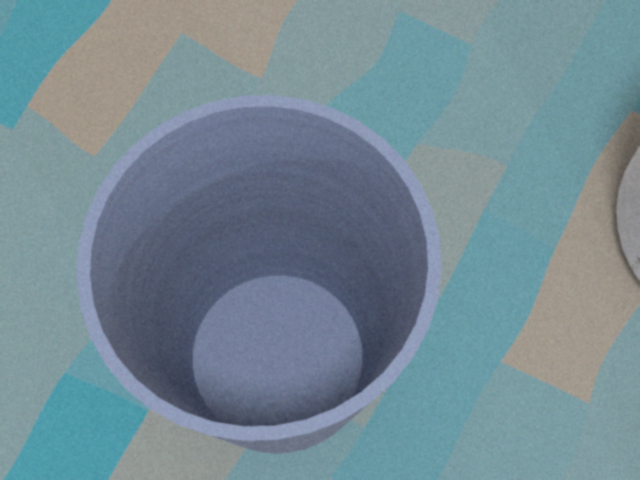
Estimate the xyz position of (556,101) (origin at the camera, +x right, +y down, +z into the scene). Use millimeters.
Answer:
(79, -46, 368)

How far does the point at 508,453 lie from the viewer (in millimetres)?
329

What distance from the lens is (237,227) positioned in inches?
12.29

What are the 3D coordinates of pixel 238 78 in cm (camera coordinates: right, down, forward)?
(-2.8, -5.5, 37.2)

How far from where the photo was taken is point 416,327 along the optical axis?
0.243m

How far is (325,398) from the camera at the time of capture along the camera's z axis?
33.1cm

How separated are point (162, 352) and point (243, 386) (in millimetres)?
41

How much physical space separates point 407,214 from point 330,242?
0.056m

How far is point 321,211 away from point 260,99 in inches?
1.92

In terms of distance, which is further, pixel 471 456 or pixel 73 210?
pixel 73 210

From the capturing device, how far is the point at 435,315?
344 mm

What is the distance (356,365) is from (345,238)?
48 millimetres

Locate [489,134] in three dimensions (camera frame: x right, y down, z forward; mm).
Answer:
(56, -35, 365)

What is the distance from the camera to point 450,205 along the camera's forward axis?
1.168 feet

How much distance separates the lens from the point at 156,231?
0.285 meters

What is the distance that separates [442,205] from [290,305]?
0.060 m

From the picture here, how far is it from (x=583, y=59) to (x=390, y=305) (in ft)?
0.440

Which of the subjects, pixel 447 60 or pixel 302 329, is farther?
pixel 447 60

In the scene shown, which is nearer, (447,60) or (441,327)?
(441,327)

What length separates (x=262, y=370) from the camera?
334 mm

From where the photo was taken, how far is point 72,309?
345 millimetres
